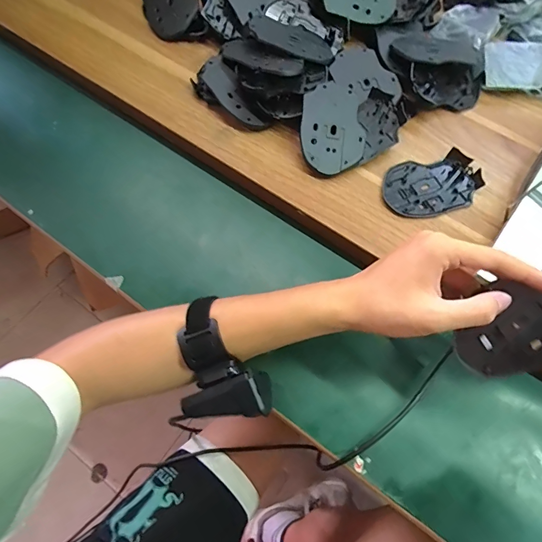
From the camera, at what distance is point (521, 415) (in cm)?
35.4

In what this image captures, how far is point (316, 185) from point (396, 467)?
0.950ft

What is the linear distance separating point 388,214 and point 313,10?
0.315m

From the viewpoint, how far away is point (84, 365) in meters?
0.314

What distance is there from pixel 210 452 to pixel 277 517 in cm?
53.0

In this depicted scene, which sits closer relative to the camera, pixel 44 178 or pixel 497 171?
pixel 497 171

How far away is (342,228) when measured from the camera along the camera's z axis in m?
0.398

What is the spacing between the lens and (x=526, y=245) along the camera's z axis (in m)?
0.373

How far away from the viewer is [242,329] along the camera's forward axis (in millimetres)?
301

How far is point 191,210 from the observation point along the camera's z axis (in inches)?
17.40

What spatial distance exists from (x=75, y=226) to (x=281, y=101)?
1.085 ft

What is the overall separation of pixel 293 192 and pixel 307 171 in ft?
0.108

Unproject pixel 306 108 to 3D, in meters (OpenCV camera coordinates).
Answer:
(0.041, -0.186, 0.424)

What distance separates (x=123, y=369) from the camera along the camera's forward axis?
0.314m

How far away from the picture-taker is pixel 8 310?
113.5 cm

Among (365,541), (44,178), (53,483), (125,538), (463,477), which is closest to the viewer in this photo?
(463,477)

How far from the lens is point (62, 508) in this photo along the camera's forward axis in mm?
924

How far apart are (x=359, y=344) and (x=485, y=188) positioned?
0.237m

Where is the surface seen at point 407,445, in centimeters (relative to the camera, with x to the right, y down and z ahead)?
(12.4, 15.9, 33.8)

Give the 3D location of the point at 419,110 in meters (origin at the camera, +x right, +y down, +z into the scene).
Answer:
(0.188, -0.203, 0.468)

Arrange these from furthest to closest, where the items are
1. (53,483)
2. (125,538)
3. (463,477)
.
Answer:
(53,483) > (125,538) > (463,477)

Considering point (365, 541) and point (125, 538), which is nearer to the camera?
point (125, 538)

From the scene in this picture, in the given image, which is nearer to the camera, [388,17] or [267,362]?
[267,362]
